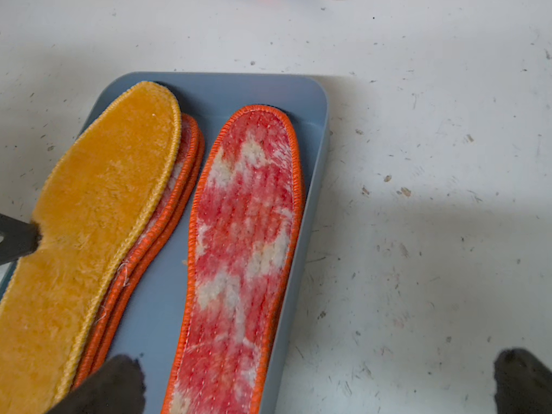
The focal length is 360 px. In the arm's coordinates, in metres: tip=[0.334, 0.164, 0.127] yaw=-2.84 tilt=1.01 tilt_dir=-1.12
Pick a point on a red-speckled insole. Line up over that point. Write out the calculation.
Red-speckled insole: pixel (247, 211)
Spot straight below the gripper: (362, 388)
Gap right in the picture ≈ -0.066 m
Gap up in the picture ≈ 0.092 m
Picture right, in the arm's axes = (cos(yaw), sin(yaw)) = (cos(-2.84), sin(-2.84)) = (-0.955, -0.297)
Picture up, in the arm's axes = (-sin(yaw), cos(yaw)) = (0.297, -0.955)
Move = gap right × picture right + gap up × picture up = -0.066 × (-0.955, -0.297) + 0.092 × (0.297, -0.955) = (0.090, -0.068) m
Target = tip + move = (0.334, 0.164) + (0.090, -0.068) = (0.424, 0.096) m
Distance to move = √(0.090² + (-0.068)²) = 0.113 m
Lined up before moving (within 0.02 m)? 0.113 ≥ 0.02, so no
